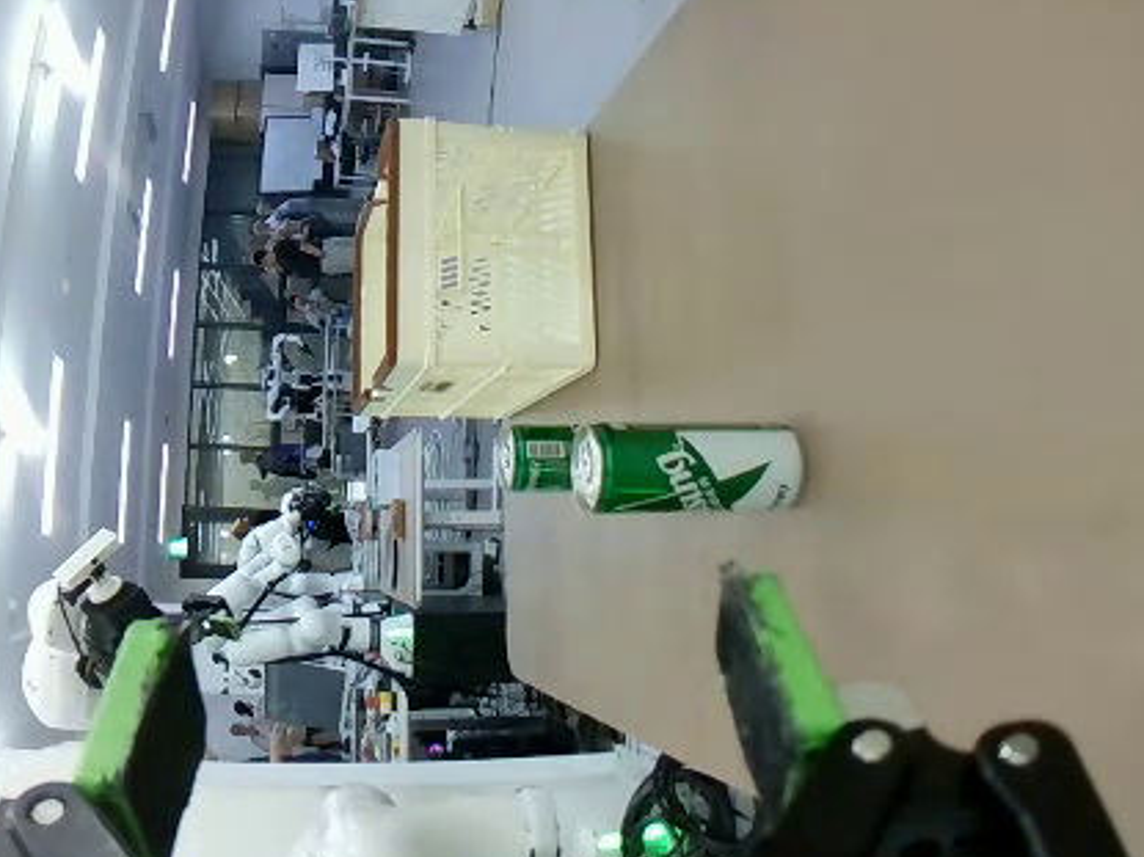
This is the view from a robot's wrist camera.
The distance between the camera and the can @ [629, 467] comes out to 56 cm.
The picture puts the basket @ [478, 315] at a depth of 94 cm.
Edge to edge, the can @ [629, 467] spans 5 cm.
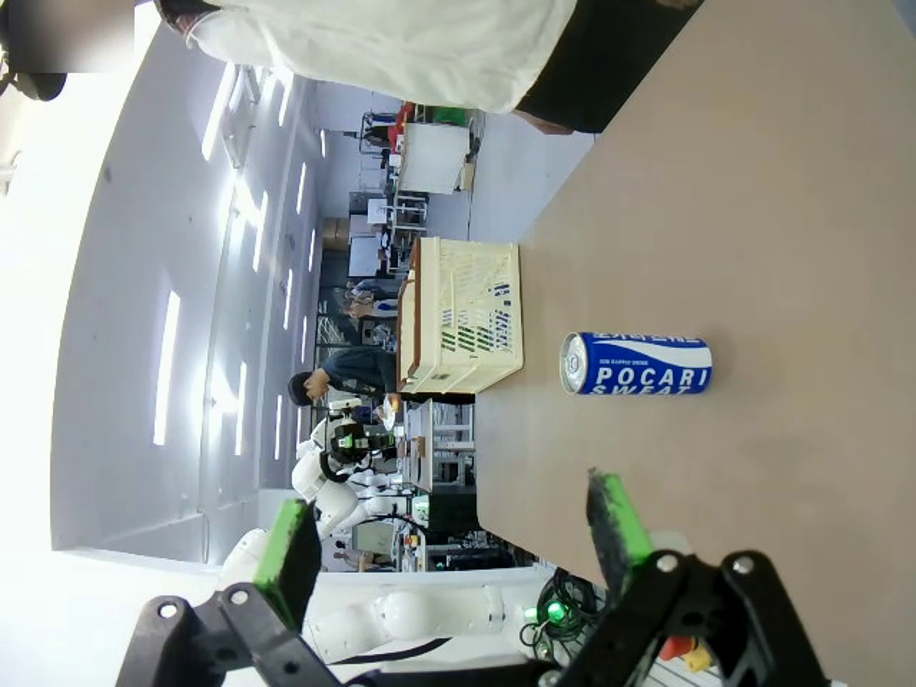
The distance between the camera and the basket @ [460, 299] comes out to 95 cm.
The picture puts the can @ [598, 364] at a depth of 41 cm.
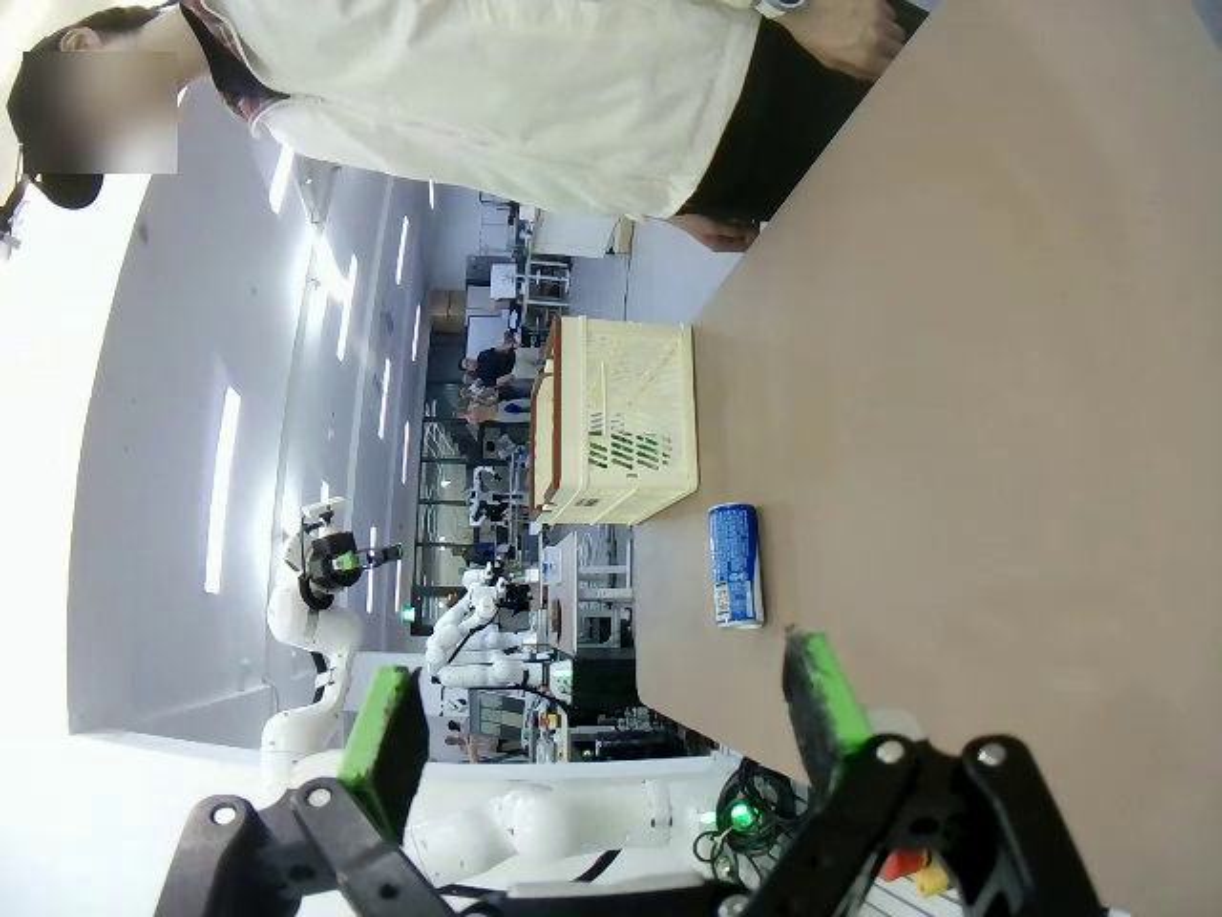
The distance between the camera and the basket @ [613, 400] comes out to 95 cm.
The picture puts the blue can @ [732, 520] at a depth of 74 cm.
